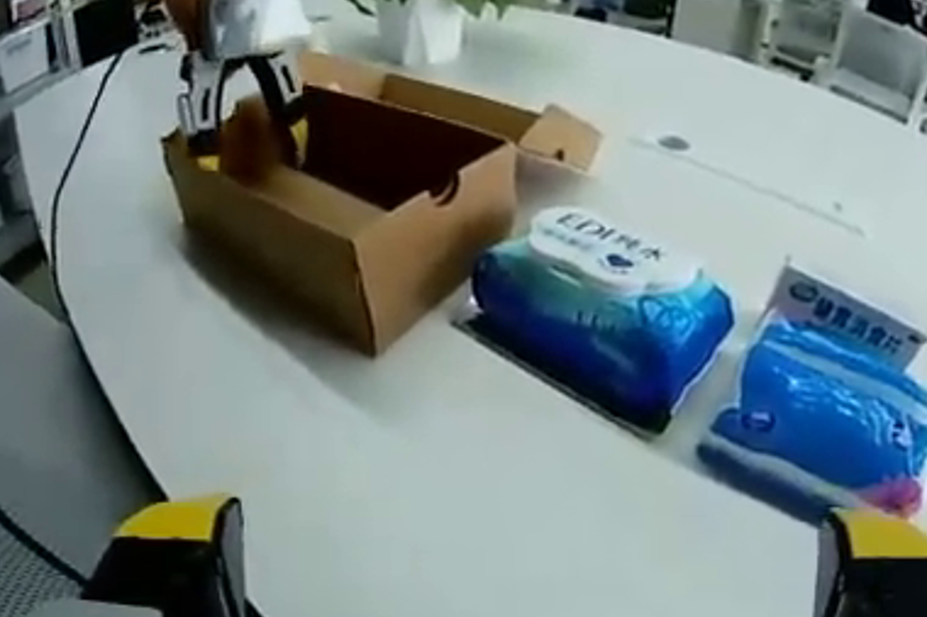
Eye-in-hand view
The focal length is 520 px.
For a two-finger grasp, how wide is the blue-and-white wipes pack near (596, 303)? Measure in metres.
0.098 metres
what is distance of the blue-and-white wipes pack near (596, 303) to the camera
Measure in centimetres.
27.9 centimetres
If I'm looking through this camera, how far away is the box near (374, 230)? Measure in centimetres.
26.5 centimetres
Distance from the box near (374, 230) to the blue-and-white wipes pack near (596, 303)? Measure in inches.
5.0 inches
